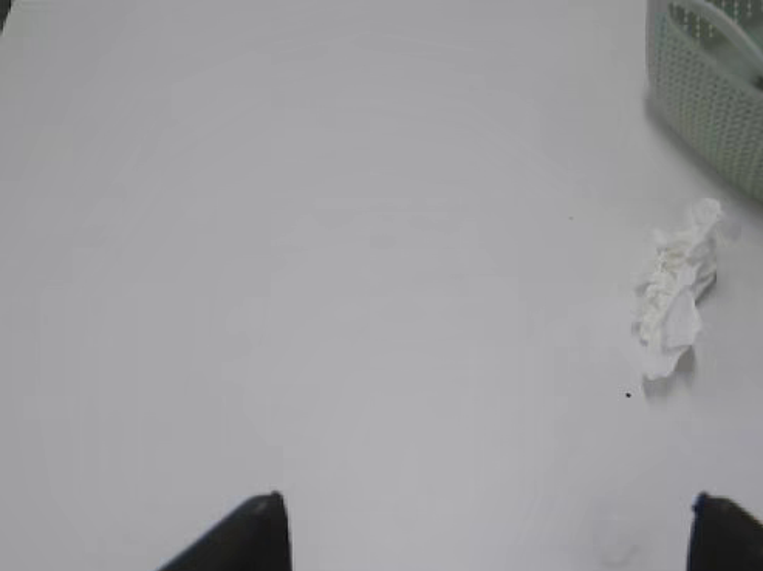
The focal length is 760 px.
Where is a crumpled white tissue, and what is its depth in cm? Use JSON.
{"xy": [674, 282], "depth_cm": 37.8}
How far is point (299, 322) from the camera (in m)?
0.400
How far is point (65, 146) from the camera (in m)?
0.466
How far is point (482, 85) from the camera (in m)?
0.483
